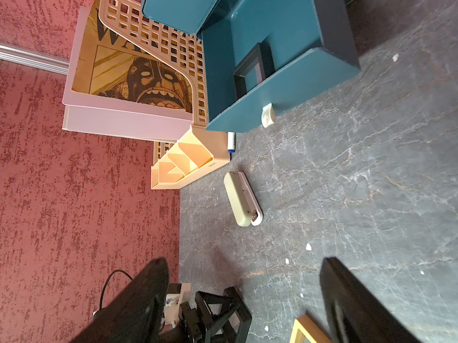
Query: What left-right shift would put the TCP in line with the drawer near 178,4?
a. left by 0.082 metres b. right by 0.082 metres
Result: a
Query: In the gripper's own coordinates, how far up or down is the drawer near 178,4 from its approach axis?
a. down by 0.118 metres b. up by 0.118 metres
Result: b
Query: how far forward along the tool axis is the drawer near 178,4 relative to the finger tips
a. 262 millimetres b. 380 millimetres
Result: a
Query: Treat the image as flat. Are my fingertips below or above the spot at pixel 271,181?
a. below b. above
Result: a
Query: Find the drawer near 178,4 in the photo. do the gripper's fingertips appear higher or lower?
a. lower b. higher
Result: a
